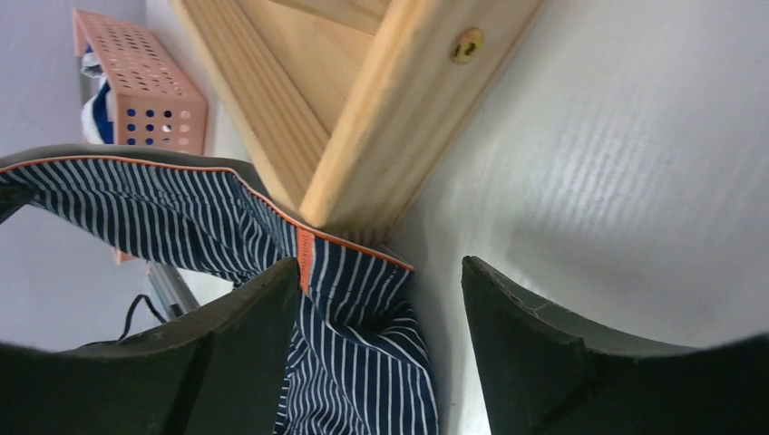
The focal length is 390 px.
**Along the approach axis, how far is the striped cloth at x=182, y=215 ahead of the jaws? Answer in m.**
0.092 m or so.

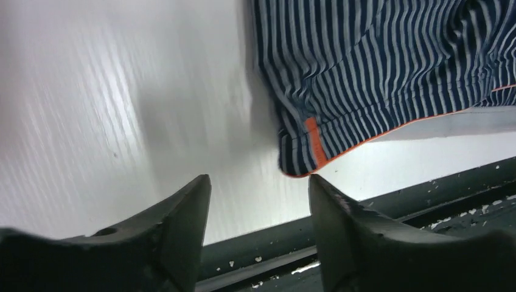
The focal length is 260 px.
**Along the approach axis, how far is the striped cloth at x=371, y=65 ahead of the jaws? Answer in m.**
0.075 m or so.

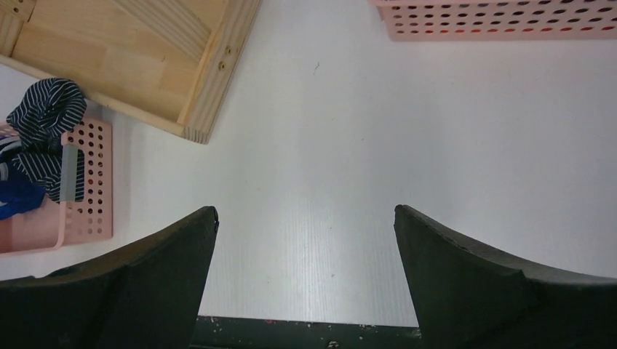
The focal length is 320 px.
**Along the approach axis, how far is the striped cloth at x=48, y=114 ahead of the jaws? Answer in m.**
0.244 m or so.

